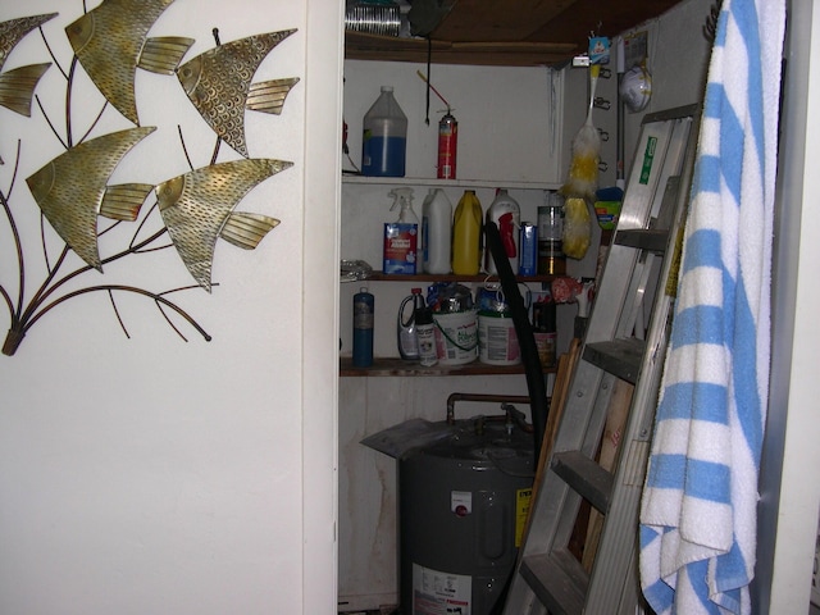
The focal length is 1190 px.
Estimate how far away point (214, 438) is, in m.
2.691
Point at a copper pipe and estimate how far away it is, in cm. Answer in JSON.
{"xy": [481, 399], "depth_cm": 408.4}
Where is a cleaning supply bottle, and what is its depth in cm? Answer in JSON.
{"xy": [385, 137], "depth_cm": 395.4}
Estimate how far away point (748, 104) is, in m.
2.381
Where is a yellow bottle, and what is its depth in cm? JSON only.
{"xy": [467, 235], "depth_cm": 402.2}
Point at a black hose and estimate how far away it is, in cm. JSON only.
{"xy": [520, 333], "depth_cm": 376.0}
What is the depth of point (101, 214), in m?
2.636
